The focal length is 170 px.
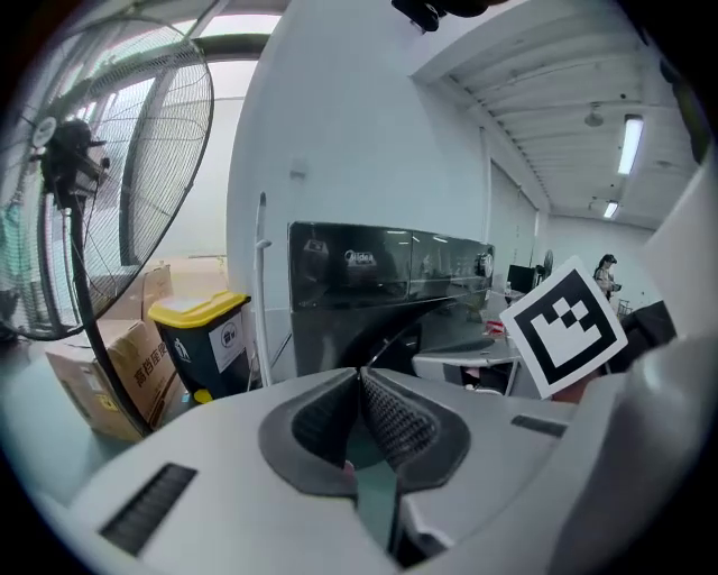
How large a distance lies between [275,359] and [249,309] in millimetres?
312

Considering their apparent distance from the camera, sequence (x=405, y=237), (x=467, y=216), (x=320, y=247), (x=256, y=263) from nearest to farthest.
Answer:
(x=320, y=247) < (x=405, y=237) < (x=256, y=263) < (x=467, y=216)

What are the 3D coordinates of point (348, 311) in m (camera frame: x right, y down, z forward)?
(-0.017, 0.051, 0.289)

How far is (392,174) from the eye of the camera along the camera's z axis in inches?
43.77

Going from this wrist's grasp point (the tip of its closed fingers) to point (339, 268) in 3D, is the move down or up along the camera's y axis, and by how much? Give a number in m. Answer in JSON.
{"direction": "up", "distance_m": 0.075}

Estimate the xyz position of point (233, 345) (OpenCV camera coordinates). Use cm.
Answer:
(-64.0, 32.6, 73.2)

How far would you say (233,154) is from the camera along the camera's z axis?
26.79 inches

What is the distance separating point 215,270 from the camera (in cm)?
105.4

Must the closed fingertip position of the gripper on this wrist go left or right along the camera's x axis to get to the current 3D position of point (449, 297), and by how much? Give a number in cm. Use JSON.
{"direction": "right", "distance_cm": 21.0}

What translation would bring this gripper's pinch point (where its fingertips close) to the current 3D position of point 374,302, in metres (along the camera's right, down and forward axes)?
(0.021, -0.017, 0.192)

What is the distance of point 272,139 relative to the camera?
2.464ft

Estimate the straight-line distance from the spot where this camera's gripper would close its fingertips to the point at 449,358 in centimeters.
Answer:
8.8

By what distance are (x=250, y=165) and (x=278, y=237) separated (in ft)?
1.483

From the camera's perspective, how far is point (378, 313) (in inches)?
12.19

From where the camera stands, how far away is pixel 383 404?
7.8cm

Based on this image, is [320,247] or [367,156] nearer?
[320,247]

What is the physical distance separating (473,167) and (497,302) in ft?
4.934

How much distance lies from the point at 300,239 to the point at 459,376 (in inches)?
10.13

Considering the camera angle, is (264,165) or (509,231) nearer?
(264,165)

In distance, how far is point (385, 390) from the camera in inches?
3.11

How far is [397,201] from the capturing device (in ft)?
3.874

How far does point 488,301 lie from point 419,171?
3.918ft

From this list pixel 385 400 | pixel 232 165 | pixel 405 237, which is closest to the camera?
pixel 385 400

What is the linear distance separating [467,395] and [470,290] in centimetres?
44.9

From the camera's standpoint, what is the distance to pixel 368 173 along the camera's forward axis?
3.411 feet

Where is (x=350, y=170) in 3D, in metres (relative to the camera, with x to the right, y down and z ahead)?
(-0.049, -0.730, 0.988)

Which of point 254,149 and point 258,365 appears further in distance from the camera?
point 258,365
